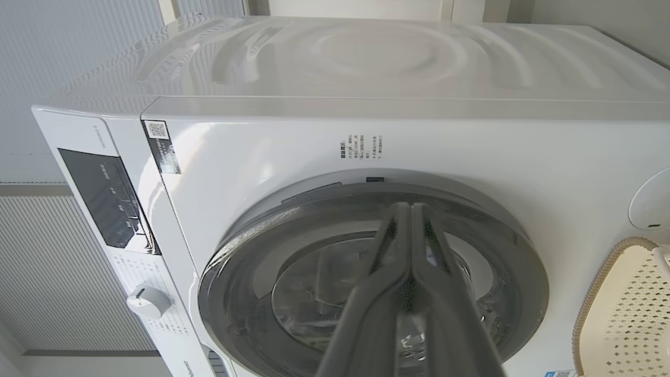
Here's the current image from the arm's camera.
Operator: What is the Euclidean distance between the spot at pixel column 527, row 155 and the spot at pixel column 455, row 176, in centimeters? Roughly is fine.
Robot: 8 cm
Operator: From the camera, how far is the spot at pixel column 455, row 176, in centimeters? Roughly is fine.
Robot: 41 cm
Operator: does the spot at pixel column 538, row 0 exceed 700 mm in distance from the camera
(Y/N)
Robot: Y
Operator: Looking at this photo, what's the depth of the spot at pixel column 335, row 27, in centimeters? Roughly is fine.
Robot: 61 cm
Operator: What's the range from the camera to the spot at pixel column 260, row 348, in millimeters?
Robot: 581 mm
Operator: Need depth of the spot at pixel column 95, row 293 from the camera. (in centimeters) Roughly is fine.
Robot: 176 cm
